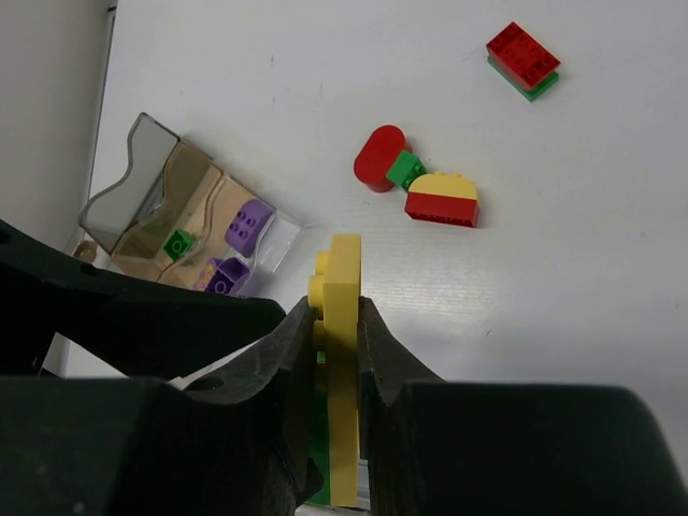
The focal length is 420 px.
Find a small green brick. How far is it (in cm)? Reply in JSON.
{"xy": [406, 169], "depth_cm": 40.0}
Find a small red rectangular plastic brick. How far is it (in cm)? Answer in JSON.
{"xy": [517, 53], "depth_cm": 38.3}
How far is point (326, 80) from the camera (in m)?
0.488
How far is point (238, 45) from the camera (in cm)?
54.8
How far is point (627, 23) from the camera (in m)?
0.378
